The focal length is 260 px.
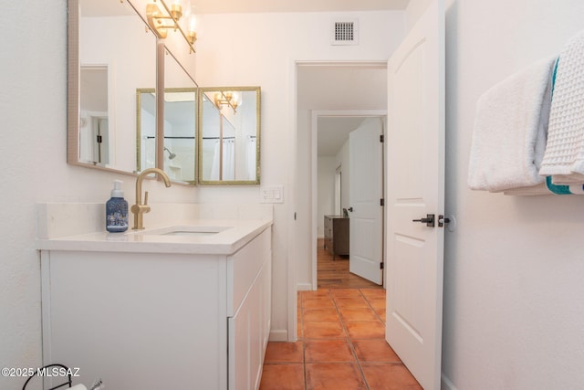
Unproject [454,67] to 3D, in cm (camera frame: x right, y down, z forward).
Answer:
(82, -64, 132)

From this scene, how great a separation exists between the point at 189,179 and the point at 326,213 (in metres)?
7.51

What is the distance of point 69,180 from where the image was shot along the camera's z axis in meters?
0.89

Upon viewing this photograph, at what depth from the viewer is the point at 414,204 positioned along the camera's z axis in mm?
1523

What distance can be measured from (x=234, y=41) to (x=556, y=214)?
2.03 metres

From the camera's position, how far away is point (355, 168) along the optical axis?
12.4ft

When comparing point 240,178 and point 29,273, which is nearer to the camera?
point 29,273

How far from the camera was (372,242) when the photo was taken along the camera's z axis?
3383mm

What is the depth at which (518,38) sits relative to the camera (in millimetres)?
943

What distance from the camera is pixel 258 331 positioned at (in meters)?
1.27

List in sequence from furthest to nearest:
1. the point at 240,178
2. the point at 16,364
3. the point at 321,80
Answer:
the point at 321,80 → the point at 240,178 → the point at 16,364

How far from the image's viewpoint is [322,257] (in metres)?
5.09

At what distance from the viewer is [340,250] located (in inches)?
192

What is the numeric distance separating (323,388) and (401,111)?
169cm

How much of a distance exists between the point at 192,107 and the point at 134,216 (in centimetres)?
100

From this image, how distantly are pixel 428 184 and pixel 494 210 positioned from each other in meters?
0.35

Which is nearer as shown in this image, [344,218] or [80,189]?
[80,189]

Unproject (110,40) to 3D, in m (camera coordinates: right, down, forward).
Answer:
(-0.72, -0.62, 1.05)

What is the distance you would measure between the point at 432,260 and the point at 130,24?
5.98 ft

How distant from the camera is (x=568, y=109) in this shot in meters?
0.65

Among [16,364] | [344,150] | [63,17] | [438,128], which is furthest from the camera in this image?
[344,150]

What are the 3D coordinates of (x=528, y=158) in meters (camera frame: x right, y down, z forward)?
(0.67, -0.10, 0.74)

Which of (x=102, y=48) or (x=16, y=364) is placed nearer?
(x=16, y=364)
